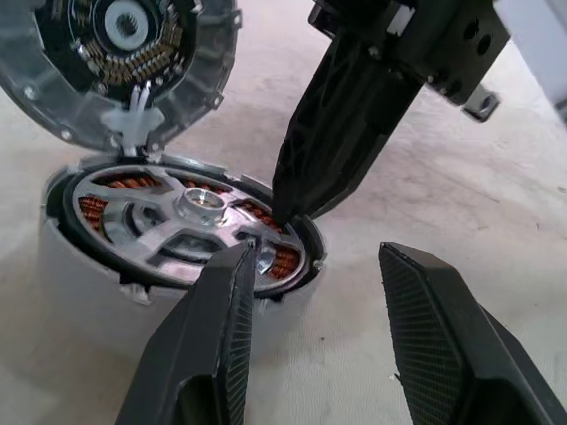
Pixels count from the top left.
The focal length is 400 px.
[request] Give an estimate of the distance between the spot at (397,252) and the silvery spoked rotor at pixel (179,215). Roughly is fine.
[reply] 7 centimeters
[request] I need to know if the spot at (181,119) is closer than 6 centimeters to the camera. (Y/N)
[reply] N
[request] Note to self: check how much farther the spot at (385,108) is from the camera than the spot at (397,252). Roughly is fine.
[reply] 3 centimeters
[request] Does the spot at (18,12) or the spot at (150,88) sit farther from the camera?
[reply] the spot at (150,88)
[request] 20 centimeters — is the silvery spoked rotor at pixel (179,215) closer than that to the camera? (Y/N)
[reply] Y
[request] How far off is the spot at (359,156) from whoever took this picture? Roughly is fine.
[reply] 14 centimeters
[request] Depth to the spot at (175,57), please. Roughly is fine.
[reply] 13 centimeters
